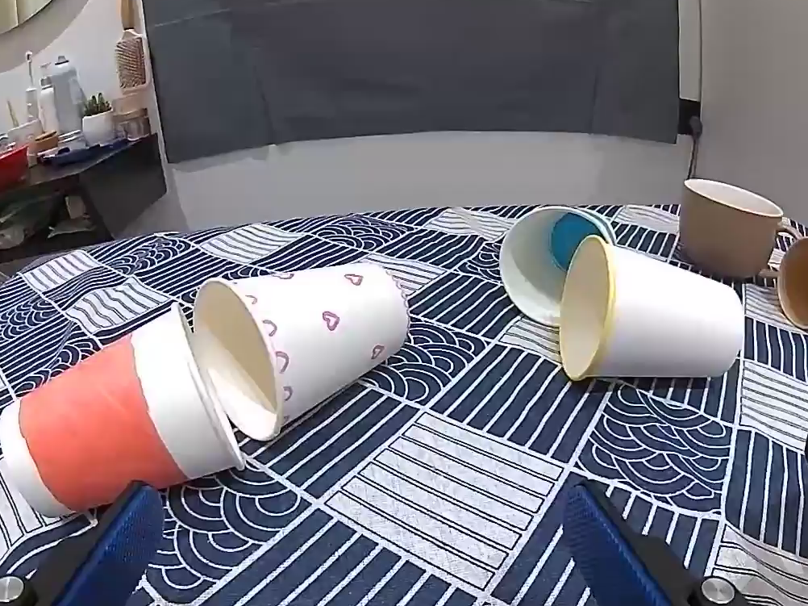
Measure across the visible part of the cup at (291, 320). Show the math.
True span ≈ 6.2 cm
Endpoints: (262, 277), (339, 389)
Apparent span = √((339 − 262)² + (389 − 277)²) = 136 px
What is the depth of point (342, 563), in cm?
17.0
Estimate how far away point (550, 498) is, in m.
0.187
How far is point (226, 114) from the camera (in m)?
0.924
